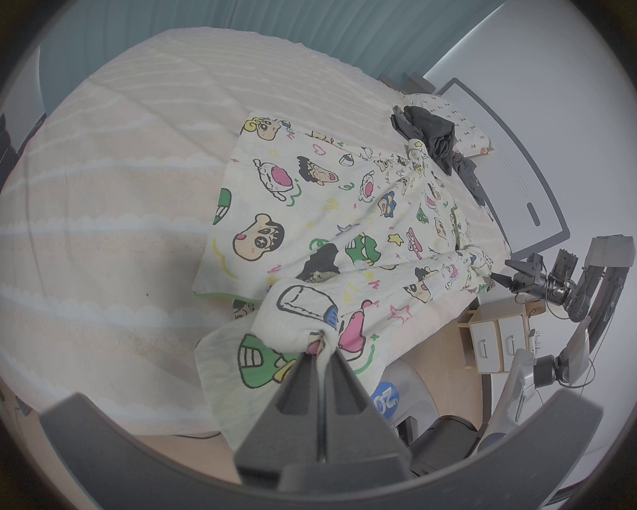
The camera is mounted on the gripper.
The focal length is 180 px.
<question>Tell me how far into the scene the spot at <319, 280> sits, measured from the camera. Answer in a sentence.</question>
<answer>Looking through the camera, the spot at <319, 280> is about 14.5 centimeters away.</answer>
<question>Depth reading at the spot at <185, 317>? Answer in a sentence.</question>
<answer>The z-distance from the camera to the spot at <185, 317> is 10.4 centimeters.</answer>
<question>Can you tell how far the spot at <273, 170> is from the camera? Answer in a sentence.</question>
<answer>The estimated depth of the spot at <273, 170> from the camera is 17.7 centimeters.</answer>
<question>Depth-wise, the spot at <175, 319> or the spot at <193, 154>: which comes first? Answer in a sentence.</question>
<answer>Looking at the spot at <175, 319> and the spot at <193, 154>, what sits nearer the lens is the spot at <175, 319>.</answer>
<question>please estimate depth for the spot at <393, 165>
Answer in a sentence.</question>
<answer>From where the picture was taken, the spot at <393, 165> is about 30.0 centimeters away.</answer>
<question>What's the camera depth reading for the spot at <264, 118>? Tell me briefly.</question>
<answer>The depth of the spot at <264, 118> is 19.1 centimeters.</answer>
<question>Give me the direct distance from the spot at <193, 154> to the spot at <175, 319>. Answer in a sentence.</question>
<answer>The 3D distance between the spot at <193, 154> and the spot at <175, 319> comes to 16.4 centimeters.</answer>
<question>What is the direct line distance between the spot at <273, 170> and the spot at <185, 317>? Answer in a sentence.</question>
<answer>Measured point to point, the spot at <273, 170> and the spot at <185, 317> are 16.2 centimeters apart.</answer>
